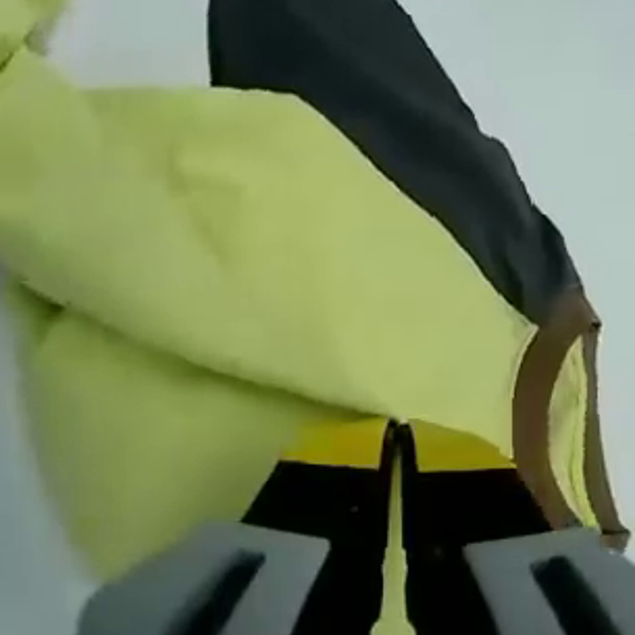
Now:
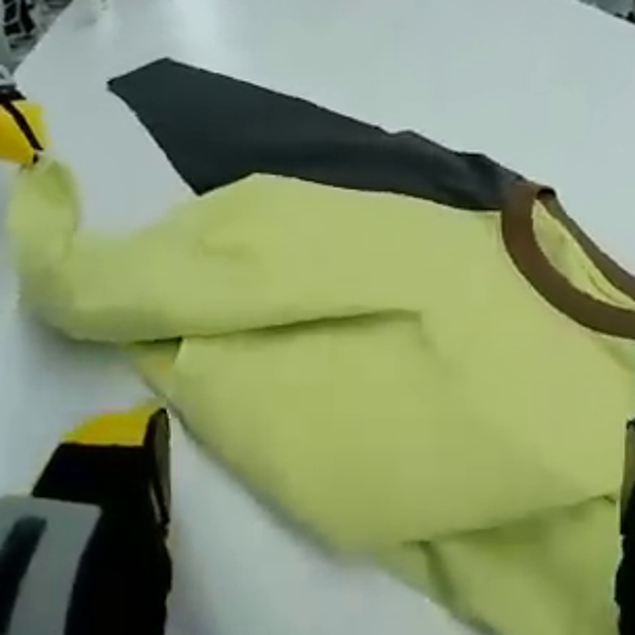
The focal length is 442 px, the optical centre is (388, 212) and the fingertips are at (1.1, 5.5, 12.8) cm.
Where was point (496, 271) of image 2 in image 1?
[491, 405]
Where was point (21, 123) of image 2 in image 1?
out of view
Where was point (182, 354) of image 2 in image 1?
[54, 339]
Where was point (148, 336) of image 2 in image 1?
[33, 282]
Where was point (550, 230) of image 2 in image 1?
[573, 380]
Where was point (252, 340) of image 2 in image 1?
[155, 370]
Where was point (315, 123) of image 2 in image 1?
[403, 57]
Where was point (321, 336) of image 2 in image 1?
[242, 414]
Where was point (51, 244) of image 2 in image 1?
out of view
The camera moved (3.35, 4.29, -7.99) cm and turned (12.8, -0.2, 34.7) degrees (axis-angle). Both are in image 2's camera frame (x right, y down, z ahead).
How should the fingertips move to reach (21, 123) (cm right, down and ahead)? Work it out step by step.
Match in image 1: out of view, so can't triangulate
Depth by eye ≈ 19.5 cm
Right of the camera ≈ -22.3 cm
Down from the camera ≈ -5.4 cm
Offset = (right, down, depth) − fingertips = (-22.3, -5.4, 19.5) − (1.1, 5.5, 12.8) = (-23.4, -10.9, 6.7) cm
Between the fingers? no
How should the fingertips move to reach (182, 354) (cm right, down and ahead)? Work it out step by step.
Match in image 1: (54, 339)
Lens distortion: too large to triangulate
Depth by eye ≈ 17.1 cm
Right of the camera ≈ -9.0 cm
Down from the camera ≈ 6.3 cm
Offset = (right, down, depth) − fingertips = (-9.0, 6.3, 17.1) − (1.1, 5.5, 12.8) = (-10.1, 0.8, 4.3) cm
Between the fingers? no
